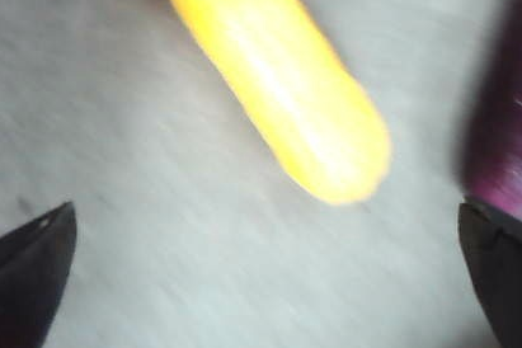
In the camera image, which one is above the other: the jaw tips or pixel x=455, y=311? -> The jaw tips appear above pixel x=455, y=311 in the camera image.
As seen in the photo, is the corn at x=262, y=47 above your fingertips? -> Yes.
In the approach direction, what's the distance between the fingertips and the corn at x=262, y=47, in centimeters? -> The along-axis distance from the fingertips to the corn at x=262, y=47 works out to 8.8cm.
